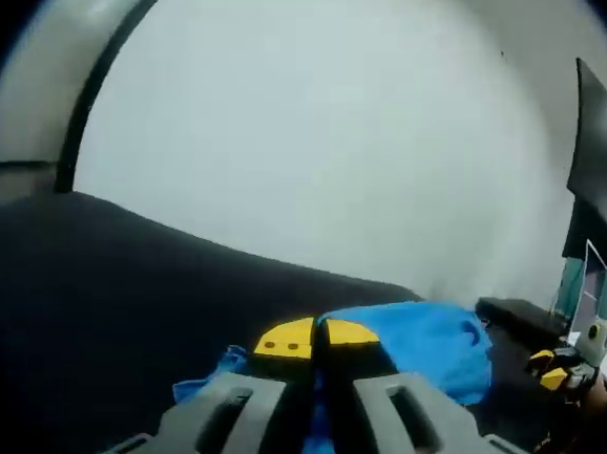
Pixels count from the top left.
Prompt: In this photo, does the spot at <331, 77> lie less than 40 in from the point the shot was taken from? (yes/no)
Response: Yes.

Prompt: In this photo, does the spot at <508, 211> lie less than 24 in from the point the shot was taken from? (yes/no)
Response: No.

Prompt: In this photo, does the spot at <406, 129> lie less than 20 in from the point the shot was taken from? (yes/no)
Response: No.

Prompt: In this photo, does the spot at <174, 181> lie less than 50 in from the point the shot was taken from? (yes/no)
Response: Yes.

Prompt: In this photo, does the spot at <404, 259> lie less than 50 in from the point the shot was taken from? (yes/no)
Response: Yes.

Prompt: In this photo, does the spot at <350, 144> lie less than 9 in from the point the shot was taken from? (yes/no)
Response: No.

